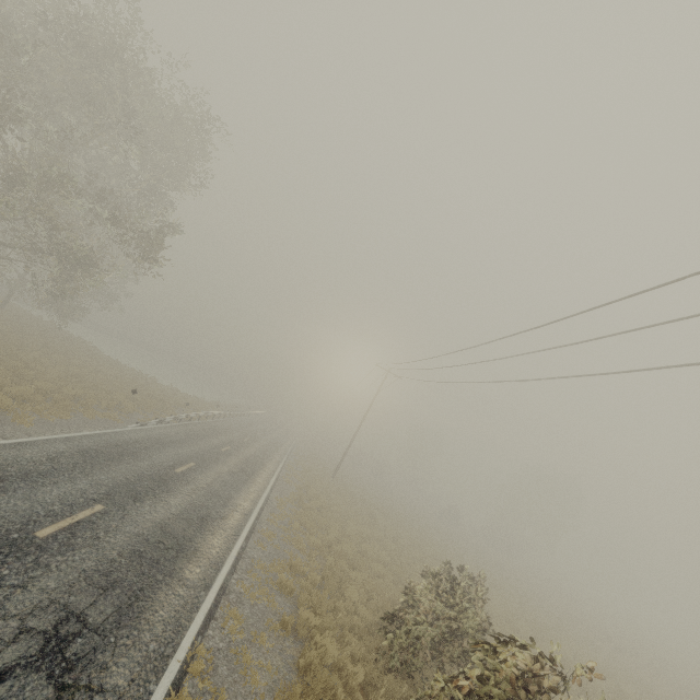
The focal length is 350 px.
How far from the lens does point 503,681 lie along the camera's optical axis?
225 inches

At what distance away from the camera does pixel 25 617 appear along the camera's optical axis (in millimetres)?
5312

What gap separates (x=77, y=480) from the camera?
32.0 ft

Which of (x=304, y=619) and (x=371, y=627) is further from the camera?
(x=371, y=627)

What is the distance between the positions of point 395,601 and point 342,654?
6.34m

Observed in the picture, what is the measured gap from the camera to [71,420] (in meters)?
14.6

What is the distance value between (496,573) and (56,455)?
3254 centimetres

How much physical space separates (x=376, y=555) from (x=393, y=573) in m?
1.61

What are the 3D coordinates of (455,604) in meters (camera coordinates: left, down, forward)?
(-2.99, 7.20, 9.91)

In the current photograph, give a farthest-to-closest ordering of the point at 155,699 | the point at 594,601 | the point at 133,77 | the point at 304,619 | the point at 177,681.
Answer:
1. the point at 594,601
2. the point at 133,77
3. the point at 304,619
4. the point at 177,681
5. the point at 155,699

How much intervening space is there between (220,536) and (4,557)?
581cm

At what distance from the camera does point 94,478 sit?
10.4m

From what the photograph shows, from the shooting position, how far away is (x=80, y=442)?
1244 centimetres

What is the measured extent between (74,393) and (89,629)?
47.1ft

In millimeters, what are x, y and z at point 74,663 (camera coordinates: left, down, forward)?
(3997, 4554, 5086)

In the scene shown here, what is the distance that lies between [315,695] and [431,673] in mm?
5085

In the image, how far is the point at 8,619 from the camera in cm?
514

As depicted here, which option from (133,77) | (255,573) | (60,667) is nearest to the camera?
(60,667)

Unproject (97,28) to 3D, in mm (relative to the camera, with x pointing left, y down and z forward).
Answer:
(10377, -13213, 14406)

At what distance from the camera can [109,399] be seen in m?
19.8

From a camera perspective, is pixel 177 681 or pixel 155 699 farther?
pixel 177 681
